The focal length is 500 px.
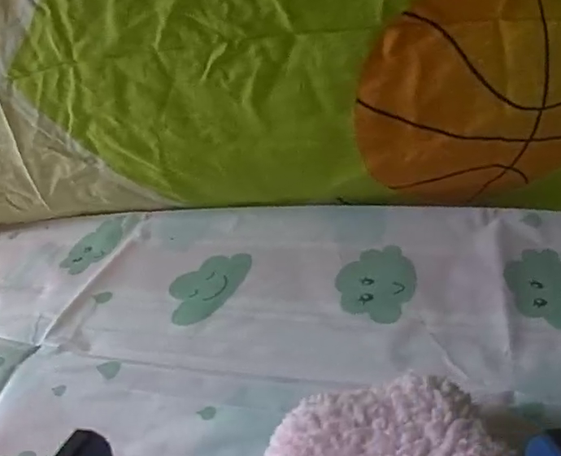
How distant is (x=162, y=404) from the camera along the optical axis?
0.209 meters

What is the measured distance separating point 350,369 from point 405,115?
143 millimetres

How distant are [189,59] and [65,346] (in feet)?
0.581

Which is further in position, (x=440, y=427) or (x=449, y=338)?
(x=449, y=338)

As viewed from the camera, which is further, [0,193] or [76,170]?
[0,193]

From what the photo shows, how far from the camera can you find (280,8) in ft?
0.811

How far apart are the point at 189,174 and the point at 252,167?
0.147 feet

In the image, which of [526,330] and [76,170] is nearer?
[526,330]

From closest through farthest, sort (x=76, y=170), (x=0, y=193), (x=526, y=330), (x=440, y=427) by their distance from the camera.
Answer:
(x=440, y=427)
(x=526, y=330)
(x=76, y=170)
(x=0, y=193)

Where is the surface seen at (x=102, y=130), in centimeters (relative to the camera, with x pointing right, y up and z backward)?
(-12.0, 6.8, -31.7)

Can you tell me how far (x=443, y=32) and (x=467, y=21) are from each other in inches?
0.56

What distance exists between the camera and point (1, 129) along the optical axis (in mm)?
333

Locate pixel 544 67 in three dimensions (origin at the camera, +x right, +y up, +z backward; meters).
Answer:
(0.138, 0.091, -0.231)

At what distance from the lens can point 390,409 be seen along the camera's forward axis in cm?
14.6

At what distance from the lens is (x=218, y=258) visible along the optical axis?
31.4cm

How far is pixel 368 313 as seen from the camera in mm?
245

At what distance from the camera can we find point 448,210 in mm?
304

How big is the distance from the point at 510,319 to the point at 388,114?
0.130m

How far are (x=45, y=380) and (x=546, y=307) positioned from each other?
26.3 cm

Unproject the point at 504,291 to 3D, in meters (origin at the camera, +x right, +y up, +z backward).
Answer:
(0.117, -0.031, -0.240)

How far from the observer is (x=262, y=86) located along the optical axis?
0.277 meters

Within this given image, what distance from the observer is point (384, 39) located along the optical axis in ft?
0.804

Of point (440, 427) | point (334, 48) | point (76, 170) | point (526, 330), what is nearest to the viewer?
point (440, 427)
